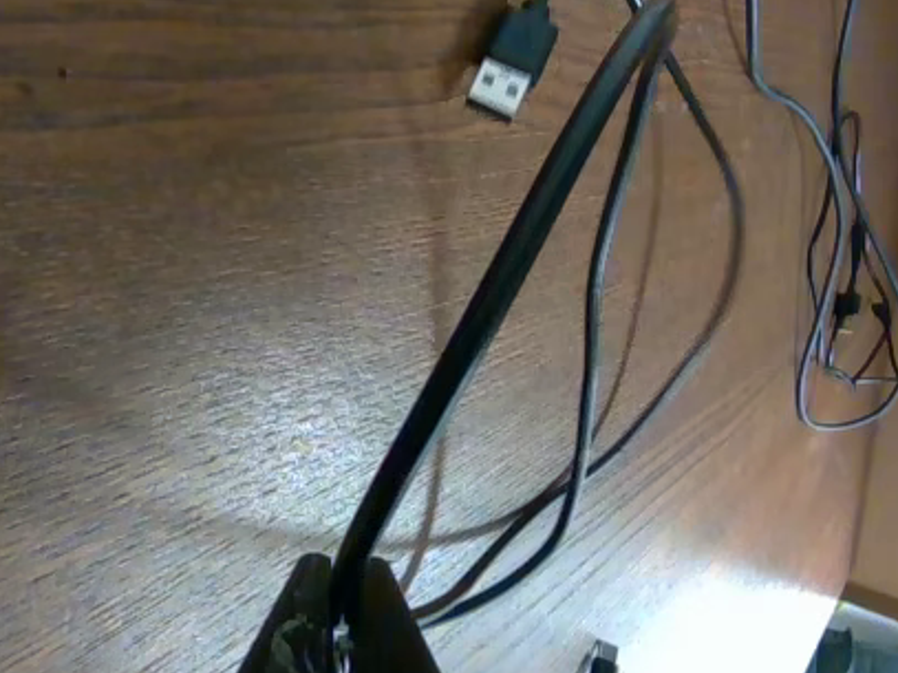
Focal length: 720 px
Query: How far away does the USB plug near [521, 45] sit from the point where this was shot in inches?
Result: 6.8 inches
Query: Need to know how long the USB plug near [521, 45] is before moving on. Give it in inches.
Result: 1.2 inches
